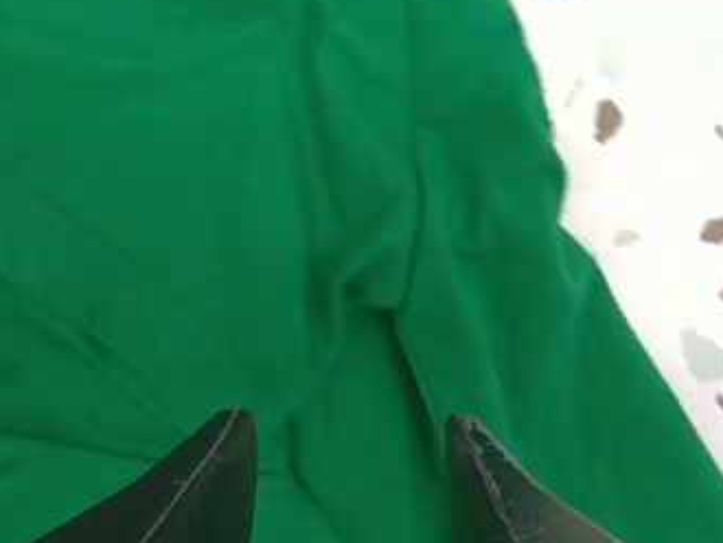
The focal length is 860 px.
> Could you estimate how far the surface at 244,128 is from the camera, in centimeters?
Close to 21.8 cm.
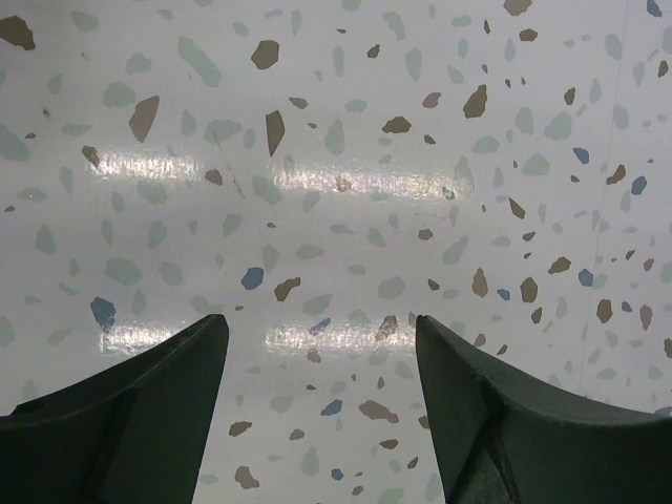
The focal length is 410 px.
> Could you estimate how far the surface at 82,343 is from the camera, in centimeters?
Close to 24.0 cm.
